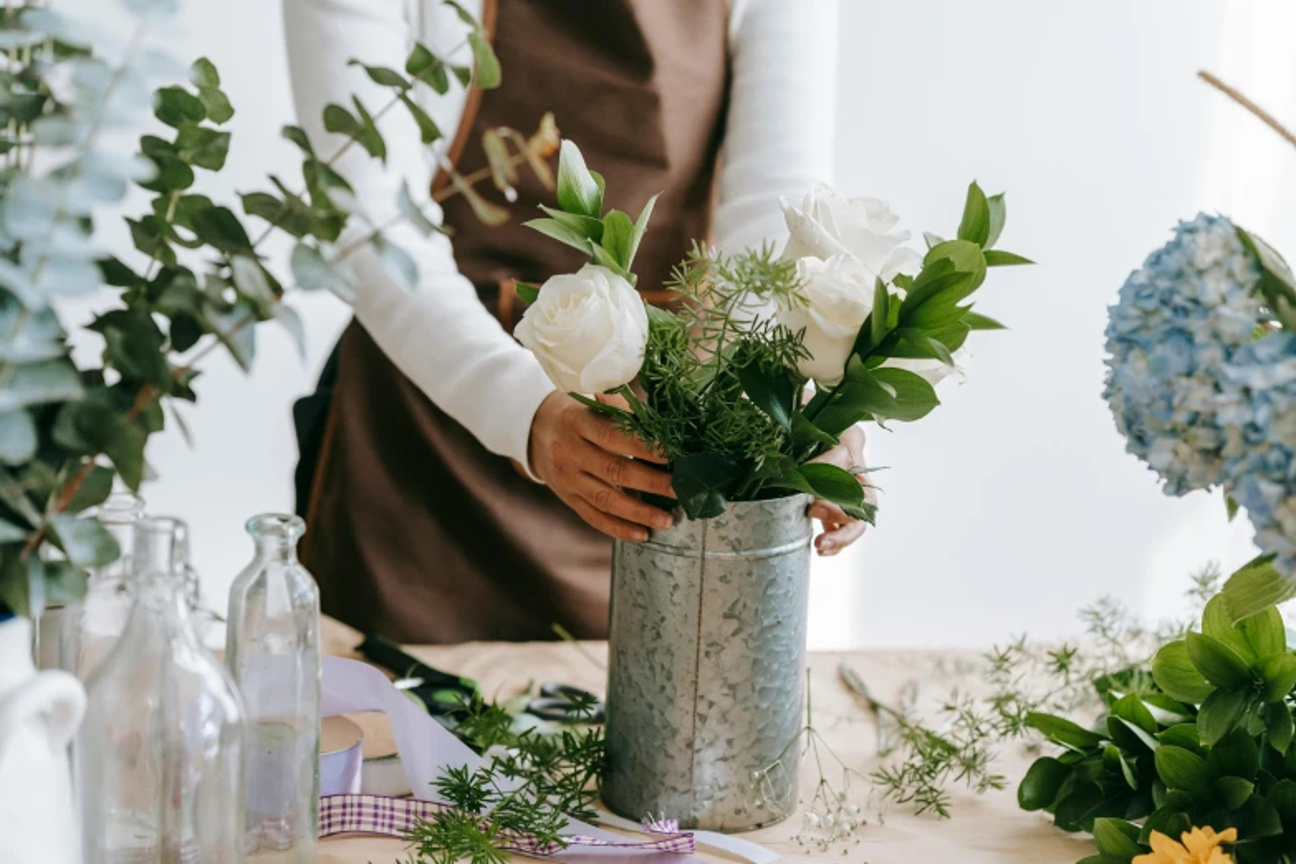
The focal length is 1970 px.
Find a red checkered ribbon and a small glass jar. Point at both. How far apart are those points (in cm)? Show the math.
Red checkered ribbon: at (416, 811), depth ~ 99.4 cm
Small glass jar: at (278, 689), depth ~ 92.2 cm
Gap across the image ~ 9.0 cm
Depth gap = 99.4 - 92.2 = 7.2 cm
Distance = sqrt(gap across the image**2 + depth gap**2) = sqrt(9.0**2 + 7.2**2) = 11.5 cm
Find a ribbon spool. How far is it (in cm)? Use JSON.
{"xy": [340, 755], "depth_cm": 102.0}
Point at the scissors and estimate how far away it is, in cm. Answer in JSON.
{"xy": [419, 677], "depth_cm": 117.7}
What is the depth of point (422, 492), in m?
1.48
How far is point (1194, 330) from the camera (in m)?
0.80
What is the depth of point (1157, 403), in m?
0.81
